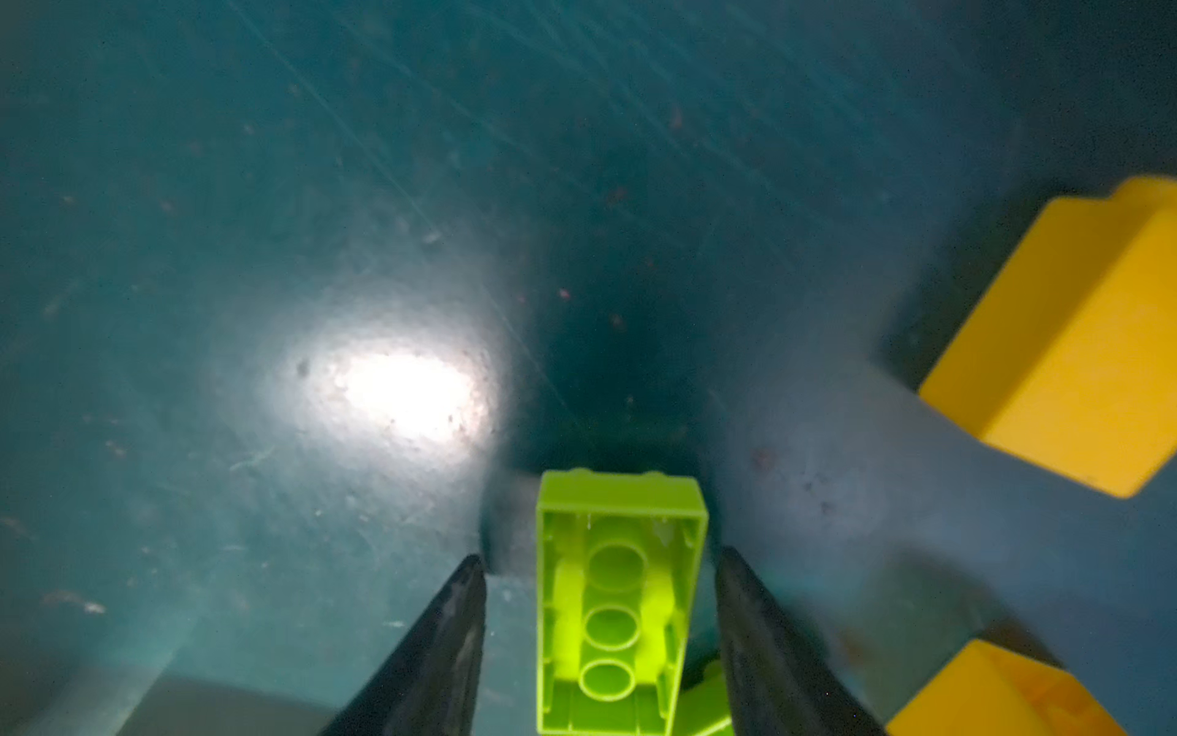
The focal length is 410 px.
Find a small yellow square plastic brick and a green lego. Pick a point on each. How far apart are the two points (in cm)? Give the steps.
Small yellow square plastic brick: pixel (1052, 376), depth ≈ 6.6 cm
Green lego: pixel (623, 527), depth ≈ 8.2 cm
Offset across the image ≈ 7.3 cm
Depth offset = 8.2 − 6.6 = 1.6 cm
Distance = √(offset across the image² + depth offset²) = √(7.3² + 1.6²) = 7.5 cm
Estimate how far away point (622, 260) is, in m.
0.075
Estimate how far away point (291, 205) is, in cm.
7.2
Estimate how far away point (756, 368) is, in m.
0.082
